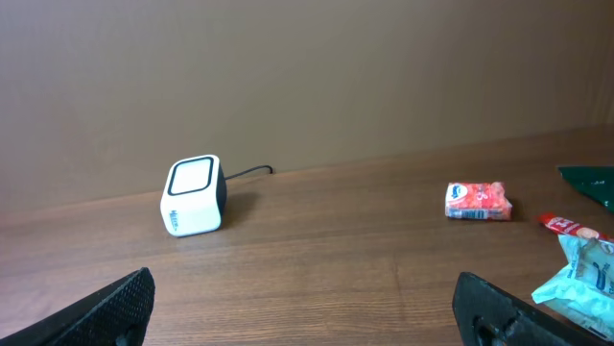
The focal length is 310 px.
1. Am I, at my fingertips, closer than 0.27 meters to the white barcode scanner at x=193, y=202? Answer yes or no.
no
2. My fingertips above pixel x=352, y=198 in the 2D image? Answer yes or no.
no
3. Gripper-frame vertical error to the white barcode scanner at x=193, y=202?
0.165 meters down
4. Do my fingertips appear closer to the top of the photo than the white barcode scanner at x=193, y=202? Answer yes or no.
no
